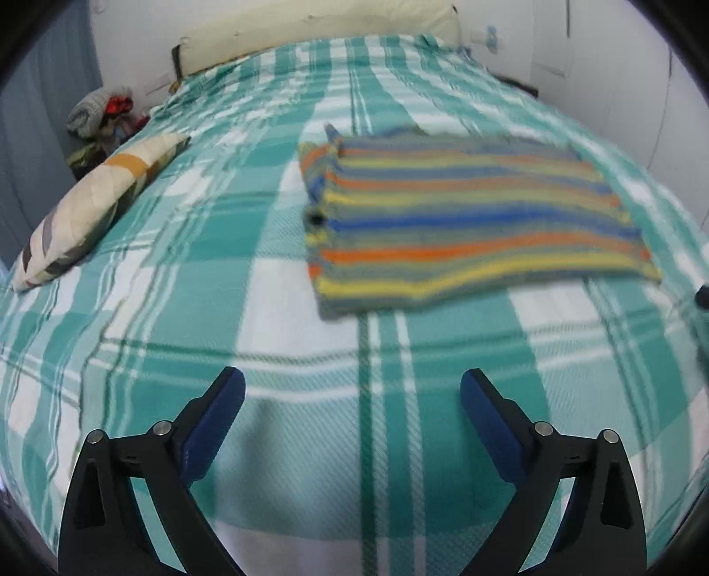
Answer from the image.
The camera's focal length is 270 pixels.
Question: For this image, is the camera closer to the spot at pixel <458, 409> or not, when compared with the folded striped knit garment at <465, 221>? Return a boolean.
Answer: true

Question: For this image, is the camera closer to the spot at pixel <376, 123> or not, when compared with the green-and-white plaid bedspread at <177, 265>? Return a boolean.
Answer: false

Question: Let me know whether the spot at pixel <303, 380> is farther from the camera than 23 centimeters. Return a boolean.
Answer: false

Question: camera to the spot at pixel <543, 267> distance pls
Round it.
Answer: 16 centimeters, roughly.

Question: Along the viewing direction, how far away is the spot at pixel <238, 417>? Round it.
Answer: 12 centimeters, roughly.

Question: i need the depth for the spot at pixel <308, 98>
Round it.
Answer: I'd say 57 centimeters.

